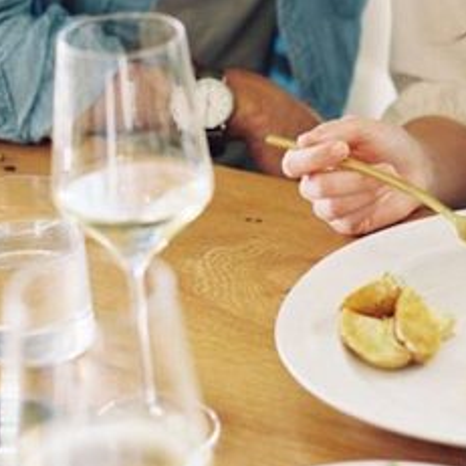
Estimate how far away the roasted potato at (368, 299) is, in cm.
127.6
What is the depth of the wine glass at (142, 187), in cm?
103.2
